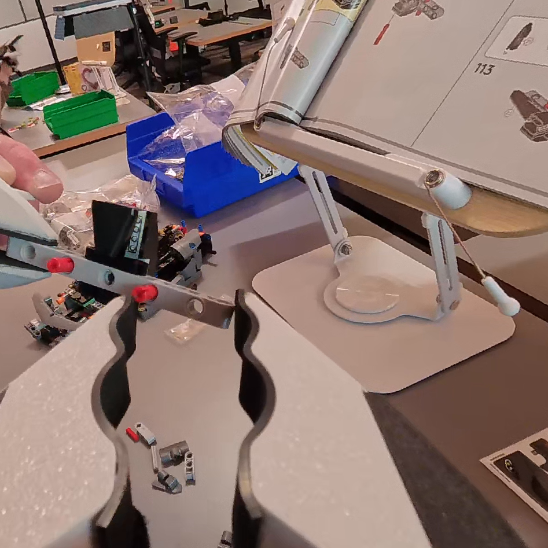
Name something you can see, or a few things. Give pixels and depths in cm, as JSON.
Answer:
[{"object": "grey beam", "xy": [121, 276], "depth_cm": 14.8}]

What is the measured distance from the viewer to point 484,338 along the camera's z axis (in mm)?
454

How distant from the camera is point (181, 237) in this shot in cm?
59.1

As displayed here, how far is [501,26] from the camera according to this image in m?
0.347

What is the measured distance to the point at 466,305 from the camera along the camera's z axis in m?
0.495

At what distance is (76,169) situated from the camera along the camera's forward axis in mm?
1663

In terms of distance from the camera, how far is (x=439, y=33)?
0.371 meters

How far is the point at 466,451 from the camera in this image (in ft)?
1.181

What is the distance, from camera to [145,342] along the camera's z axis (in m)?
0.477
